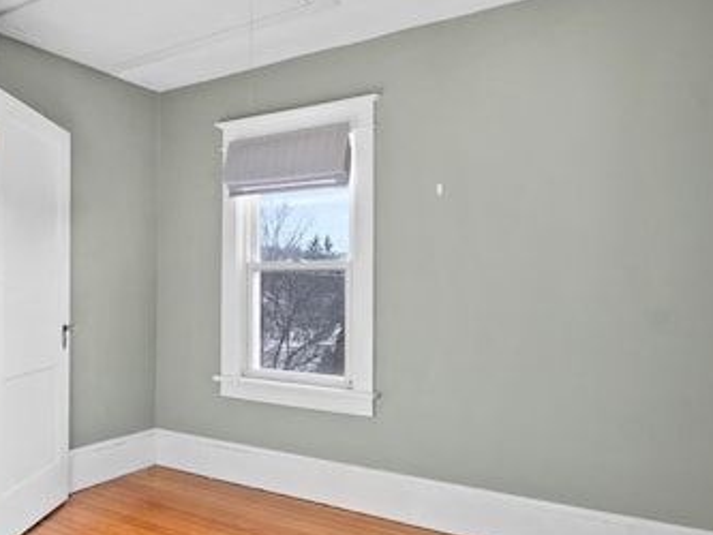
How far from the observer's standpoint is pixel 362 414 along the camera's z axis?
3.50 meters

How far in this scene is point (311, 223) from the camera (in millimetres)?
3821

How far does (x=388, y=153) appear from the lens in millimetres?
3517

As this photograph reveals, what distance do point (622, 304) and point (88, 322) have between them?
286 centimetres

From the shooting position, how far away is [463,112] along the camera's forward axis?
333cm

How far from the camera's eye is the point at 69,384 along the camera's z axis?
356 centimetres

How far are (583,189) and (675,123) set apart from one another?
0.42 meters

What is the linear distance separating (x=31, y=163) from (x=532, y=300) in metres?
2.56

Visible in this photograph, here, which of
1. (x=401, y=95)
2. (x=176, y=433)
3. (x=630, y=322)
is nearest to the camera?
(x=630, y=322)

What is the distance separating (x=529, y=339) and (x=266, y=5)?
2001 mm

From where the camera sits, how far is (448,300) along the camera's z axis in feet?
10.9

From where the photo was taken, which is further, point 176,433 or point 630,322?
point 176,433

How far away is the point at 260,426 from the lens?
3853 mm

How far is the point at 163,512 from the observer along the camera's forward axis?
3.30 meters

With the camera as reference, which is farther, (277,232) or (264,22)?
(277,232)

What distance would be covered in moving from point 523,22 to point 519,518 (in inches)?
90.9

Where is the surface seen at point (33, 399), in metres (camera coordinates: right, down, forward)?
(-1.67, 0.68, 3.11)

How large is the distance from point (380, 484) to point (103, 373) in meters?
1.80

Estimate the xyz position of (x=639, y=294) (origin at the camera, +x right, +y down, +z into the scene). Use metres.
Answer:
(1.17, 0.12, 2.93)

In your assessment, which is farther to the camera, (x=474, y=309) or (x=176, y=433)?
(x=176, y=433)

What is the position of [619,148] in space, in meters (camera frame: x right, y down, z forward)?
(1.10, -0.51, 2.98)

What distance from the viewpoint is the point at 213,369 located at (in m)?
4.03

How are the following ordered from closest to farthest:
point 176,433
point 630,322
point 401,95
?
1. point 630,322
2. point 401,95
3. point 176,433
